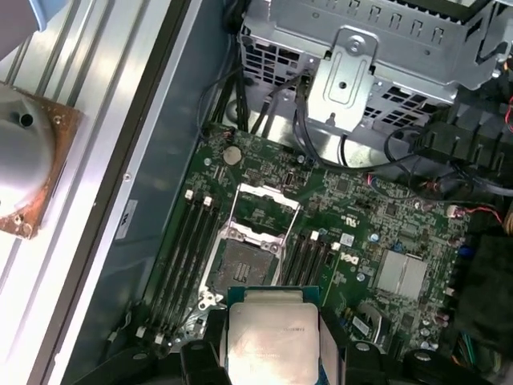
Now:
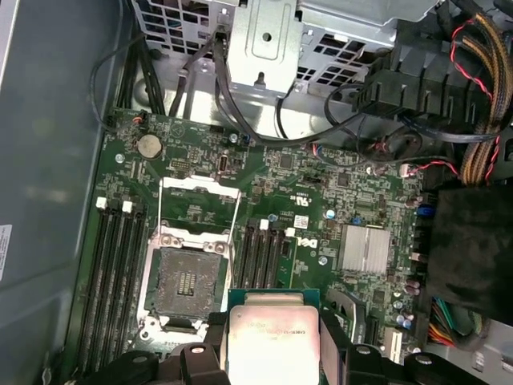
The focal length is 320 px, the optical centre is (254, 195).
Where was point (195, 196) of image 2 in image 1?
[261, 202]
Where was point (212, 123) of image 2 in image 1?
[285, 143]
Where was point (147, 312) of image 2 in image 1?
[207, 288]
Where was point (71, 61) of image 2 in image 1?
[192, 88]
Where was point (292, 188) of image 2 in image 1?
[344, 209]
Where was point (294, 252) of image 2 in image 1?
[336, 264]
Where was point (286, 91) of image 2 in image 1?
[351, 130]
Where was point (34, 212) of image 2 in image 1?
[149, 194]
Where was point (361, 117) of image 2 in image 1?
[416, 158]
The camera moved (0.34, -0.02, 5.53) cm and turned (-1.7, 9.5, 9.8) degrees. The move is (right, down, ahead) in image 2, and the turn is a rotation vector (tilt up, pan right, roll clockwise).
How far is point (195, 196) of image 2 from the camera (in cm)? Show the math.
In image 1: (261, 202)
Lens distortion: small
Corrected for the turn = (261, 202) rotated by (1.7, -9.5, -9.8) degrees = (208, 196)
Shift in x = 208 - 195 = 13 px
Pixels from centre = 208 - 254 = -46 px
Depth = (focal length * move right - pixels from centre * move ahead) / shift = (320 * 0.34 - (-46) * 5.53) / 13 = (108.8 - (-254.38)) / 13 = 363.18 / 13 = 27.9 cm
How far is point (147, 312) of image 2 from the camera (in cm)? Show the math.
In image 1: (207, 288)
Lens distortion: small
Corrected for the turn = (207, 288) rotated by (1.7, -9.5, -9.8) degrees = (168, 292)
Shift in x = 168 - 147 = 21 px
Pixels from centre = 168 - 254 = -86 px
Depth = (focal length * move right - pixels from centre * move ahead) / shift = (320 * 0.34 - (-86) * 5.53) / 21 = (108.8 - (-475.58)) / 21 = 584.38 / 21 = 27.8 cm
